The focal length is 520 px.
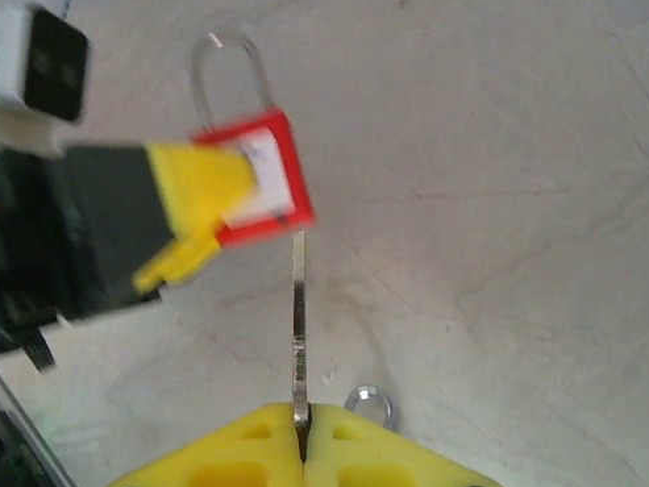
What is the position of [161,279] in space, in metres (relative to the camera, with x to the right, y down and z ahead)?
(-0.064, 0.014, 0.200)

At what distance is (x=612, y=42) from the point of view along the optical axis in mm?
192

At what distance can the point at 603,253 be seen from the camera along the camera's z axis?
181 millimetres

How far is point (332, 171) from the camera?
26.7 cm

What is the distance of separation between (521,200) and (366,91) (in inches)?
3.99

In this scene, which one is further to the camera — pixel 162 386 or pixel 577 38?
pixel 162 386

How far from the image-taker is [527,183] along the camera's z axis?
0.202 metres

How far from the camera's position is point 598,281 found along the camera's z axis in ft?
0.590

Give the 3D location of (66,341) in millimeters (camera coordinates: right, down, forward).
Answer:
(-215, 82, 418)

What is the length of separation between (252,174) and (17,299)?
9.4cm

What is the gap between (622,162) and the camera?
0.599ft

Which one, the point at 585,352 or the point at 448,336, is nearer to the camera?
the point at 585,352

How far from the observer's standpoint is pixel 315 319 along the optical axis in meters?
0.254

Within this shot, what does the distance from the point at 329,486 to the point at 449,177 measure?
0.177 metres

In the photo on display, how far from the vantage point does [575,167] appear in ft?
0.629

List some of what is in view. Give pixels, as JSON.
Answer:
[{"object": "key", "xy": [299, 319]}]

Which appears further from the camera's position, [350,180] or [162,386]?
[162,386]

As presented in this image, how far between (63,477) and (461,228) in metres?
0.355
